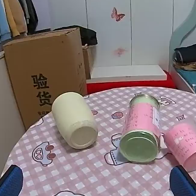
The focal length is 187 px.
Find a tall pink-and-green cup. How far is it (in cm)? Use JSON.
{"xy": [141, 130], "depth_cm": 28.1}
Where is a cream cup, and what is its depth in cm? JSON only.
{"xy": [74, 124], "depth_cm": 32.2}
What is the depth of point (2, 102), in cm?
105.3
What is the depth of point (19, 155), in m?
0.35
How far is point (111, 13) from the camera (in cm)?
147.9
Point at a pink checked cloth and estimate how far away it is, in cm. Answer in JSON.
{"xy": [96, 192], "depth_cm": 26.7}
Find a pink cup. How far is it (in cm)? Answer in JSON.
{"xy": [187, 145], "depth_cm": 26.1}
